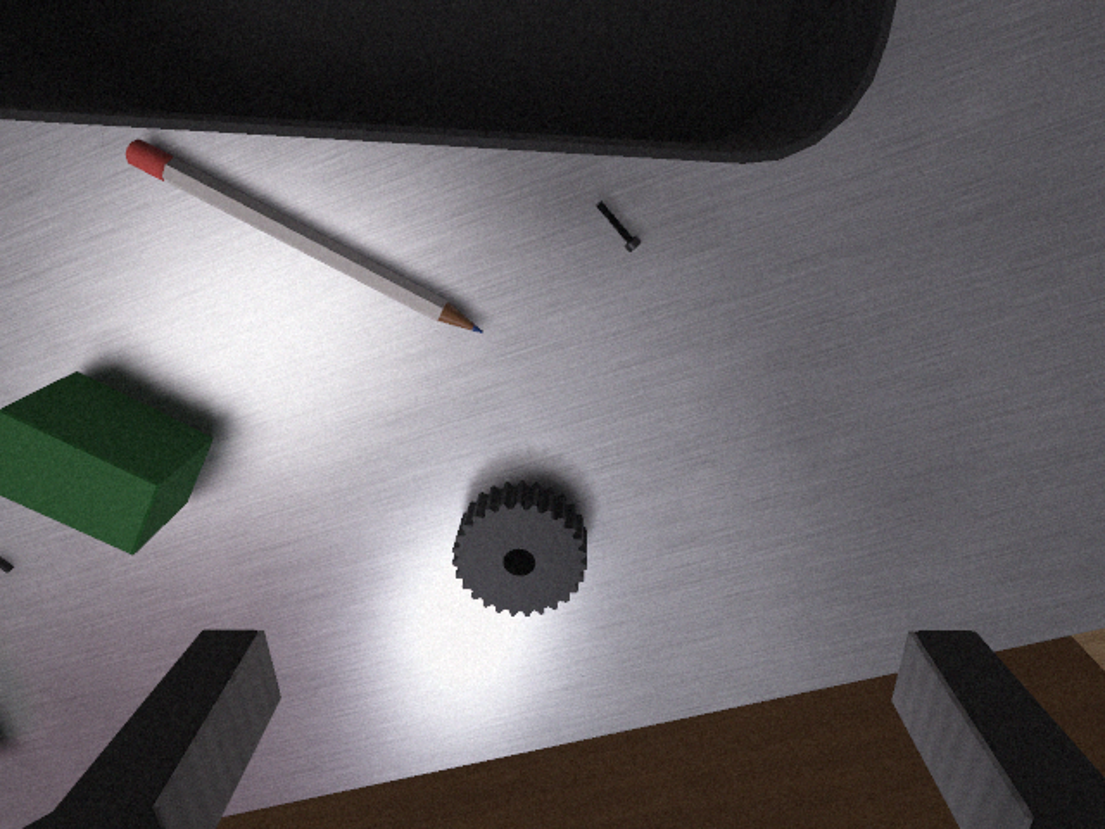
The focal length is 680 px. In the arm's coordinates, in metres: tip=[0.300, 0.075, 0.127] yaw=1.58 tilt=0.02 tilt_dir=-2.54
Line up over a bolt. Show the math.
Bolt: at (618, 228)
Spot straight below the gripper: (581, 308)
Gap right in the picture ≈ 0.013 m
Gap up in the picture ≈ 0.029 m
Picture right, in the arm's axes = (cos(yaw), sin(yaw)) = (cos(1.58), sin(1.58)) = (-0.009, 1.000)
Picture up, in the arm's axes = (-sin(yaw), cos(yaw)) = (-1.000, -0.009)
Move = gap right × picture right + gap up × picture up = 0.013 × (-0.009, 1.000) + 0.029 × (-1.000, -0.009) = (-0.029, 0.013) m
Target = tip + move = (0.300, 0.075) + (-0.029, 0.013) = (0.271, 0.088) m
Length of the move = √((-0.029)² + 0.013²) = 0.032 m
Lined up already (within 0.02 m)? 0.032 ≥ 0.02, so no
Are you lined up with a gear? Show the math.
Gear: at (529, 529)
Spot straight below the gripper: (581, 308)
Gap right in the picture ≈ -0.021 m
Gap up in the picture ≈ -0.083 m
Picture right, in the arm's axes = (cos(yaw), sin(yaw)) = (cos(1.58), sin(1.58)) = (-0.009, 1.000)
Picture up, in the arm's axes = (-sin(yaw), cos(yaw)) = (-1.000, -0.009)
Move = gap right × picture right + gap up × picture up = -0.021 × (-0.009, 1.000) + (-0.083) × (-1.000, -0.009) = (0.083, -0.020) m
Target = tip + move = (0.300, 0.075) + (0.083, -0.020) = (0.383, 0.055) m
Length of the move = √(0.083² + (-0.020)²) = 0.085 m
Lined up (within 0.02 m)? 0.085 ≥ 0.02, so no
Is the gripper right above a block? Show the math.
Block: at (99, 460)
Spot straight below the gripper: (581, 308)
Gap right in the picture ≈ -0.168 m
Gap up in the picture ≈ -0.040 m
Picture right, in the arm's axes = (cos(yaw), sin(yaw)) = (cos(1.58), sin(1.58)) = (-0.009, 1.000)
Picture up, in the arm's axes = (-sin(yaw), cos(yaw)) = (-1.000, -0.009)
Move = gap right × picture right + gap up × picture up = -0.168 × (-0.009, 1.000) + (-0.040) × (-1.000, -0.009) = (0.042, -0.168) m
Target = tip + move = (0.300, 0.075) + (0.042, -0.168) = (0.342, -0.093) m
Length of the move = √(0.042² + (-0.168)²) = 0.173 m
Lined up (within 0.02 m)? 0.173 ≥ 0.02, so no
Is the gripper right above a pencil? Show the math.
Pencil: at (292, 234)
Spot straight below the gripper: (581, 308)
Gap right in the picture ≈ -0.099 m
Gap up in the picture ≈ 0.030 m
Picture right, in the arm's axes = (cos(yaw), sin(yaw)) = (cos(1.58), sin(1.58)) = (-0.009, 1.000)
Picture up, in the arm's axes = (-sin(yaw), cos(yaw)) = (-1.000, -0.009)
Move = gap right × picture right + gap up × picture up = -0.099 × (-0.009, 1.000) + 0.030 × (-1.000, -0.009) = (-0.029, -0.099) m
Target = tip + move = (0.300, 0.075) + (-0.029, -0.099) = (0.271, -0.024) m
Length of the move = √((-0.029)² + (-0.099)²) = 0.103 m
Lined up (within 0.02 m)? 0.103 ≥ 0.02, so no
